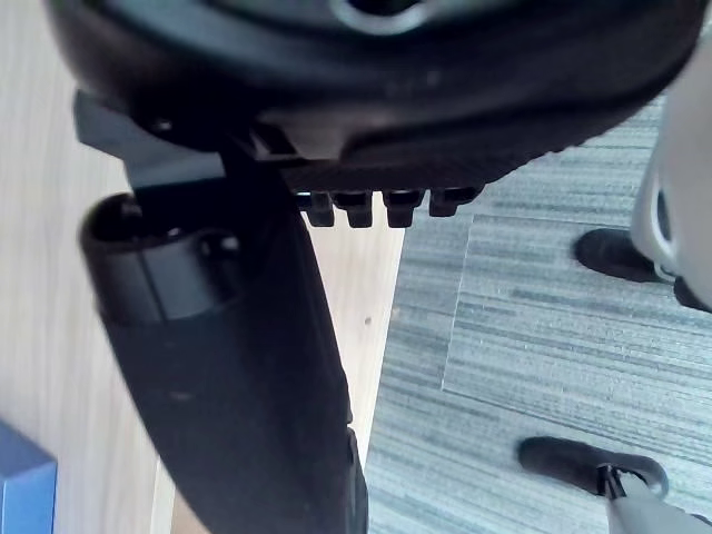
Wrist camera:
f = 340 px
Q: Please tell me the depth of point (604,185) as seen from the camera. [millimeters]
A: Depth: 516 millimeters.
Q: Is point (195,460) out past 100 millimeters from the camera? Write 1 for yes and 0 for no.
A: 0
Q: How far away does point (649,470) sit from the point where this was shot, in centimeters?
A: The camera is 47 centimeters from point (649,470).
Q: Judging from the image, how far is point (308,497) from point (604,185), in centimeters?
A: Best guess: 61 centimeters.
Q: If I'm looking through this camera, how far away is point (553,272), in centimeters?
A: Its depth is about 54 centimeters.
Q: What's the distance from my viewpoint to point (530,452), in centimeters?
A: Somewhere near 54 centimeters.
